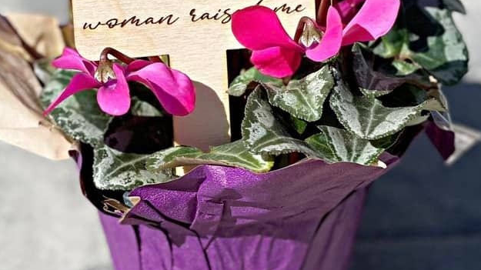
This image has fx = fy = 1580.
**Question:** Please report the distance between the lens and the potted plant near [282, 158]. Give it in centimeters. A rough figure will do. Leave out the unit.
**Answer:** 64

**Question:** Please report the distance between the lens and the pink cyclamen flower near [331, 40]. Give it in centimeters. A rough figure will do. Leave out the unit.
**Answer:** 60

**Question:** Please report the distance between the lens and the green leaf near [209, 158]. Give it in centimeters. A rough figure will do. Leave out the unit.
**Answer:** 62

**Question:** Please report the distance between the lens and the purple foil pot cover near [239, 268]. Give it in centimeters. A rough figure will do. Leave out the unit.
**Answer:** 69

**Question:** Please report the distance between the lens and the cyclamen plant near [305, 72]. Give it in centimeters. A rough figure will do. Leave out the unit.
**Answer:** 64

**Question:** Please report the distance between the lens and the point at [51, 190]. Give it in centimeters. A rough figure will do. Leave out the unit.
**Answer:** 88

